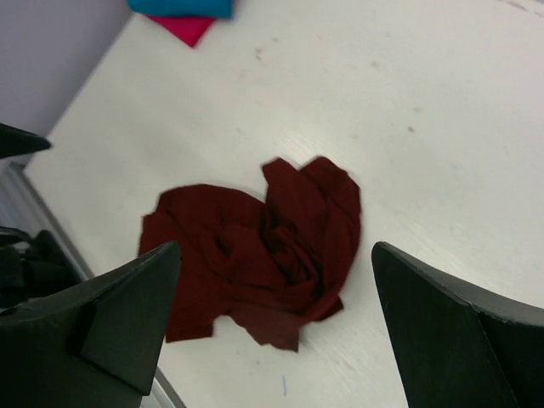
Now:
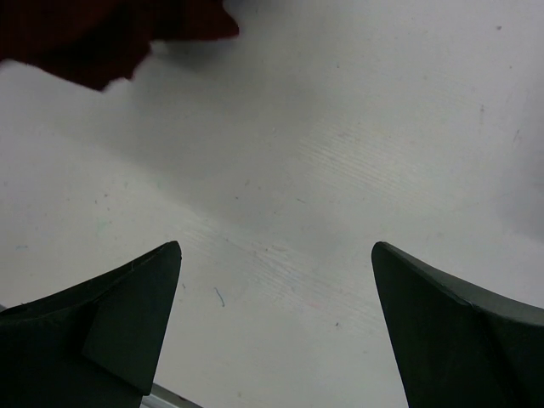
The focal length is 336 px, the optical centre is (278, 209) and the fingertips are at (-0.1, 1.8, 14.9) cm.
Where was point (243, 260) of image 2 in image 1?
[314, 363]
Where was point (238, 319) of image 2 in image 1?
out of view
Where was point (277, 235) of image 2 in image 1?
[351, 353]
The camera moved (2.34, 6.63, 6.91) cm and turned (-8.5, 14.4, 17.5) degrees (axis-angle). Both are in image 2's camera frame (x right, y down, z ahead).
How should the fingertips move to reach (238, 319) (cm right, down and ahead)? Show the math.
In image 1: out of view, so can't triangulate
Estimated depth ≈ 38.3 cm
Right of the camera = (x - centre x) × depth / focal length = (238 - 278) × 38.3 / 336 = -4.6 cm
Down from the camera = (y - centre y) × depth / focal length = (319 - 209) × 38.3 / 336 = 12.5 cm
Offset = (right, down, depth) - fingertips = (-4.6, 12.5, 38.3) - (-0.1, 1.8, 14.9) = (-4.5, 10.7, 23.4) cm
Is that point where the fingertips would close? no
